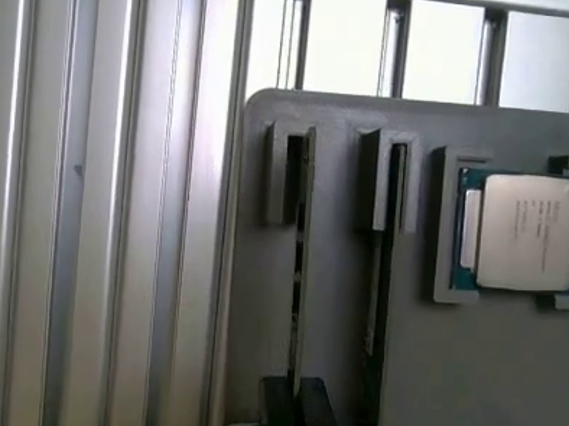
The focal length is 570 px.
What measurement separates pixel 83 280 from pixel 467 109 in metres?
0.161

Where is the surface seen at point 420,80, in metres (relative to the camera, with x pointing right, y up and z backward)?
(0.053, 0.052, -0.228)

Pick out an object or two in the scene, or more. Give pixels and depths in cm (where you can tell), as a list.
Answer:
- ram (296, 296)
- grey holder tray (506, 383): 22.6 cm
- processor chip (527, 231): 21.1 cm

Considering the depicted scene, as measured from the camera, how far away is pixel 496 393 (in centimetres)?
22.5

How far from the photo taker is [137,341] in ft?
0.706

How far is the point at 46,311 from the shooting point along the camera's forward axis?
0.210 metres

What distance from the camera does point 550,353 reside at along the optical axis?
0.228 m

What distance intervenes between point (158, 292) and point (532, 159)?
153 mm

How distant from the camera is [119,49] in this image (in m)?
0.213

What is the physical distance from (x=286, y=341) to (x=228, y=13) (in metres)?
0.127

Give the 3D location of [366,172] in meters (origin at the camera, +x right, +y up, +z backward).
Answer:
(0.029, 0.014, -0.208)

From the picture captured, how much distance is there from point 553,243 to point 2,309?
0.207 metres

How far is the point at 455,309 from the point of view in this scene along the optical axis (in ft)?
0.729

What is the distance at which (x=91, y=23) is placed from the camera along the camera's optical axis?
215 mm

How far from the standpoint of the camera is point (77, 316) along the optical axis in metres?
0.212
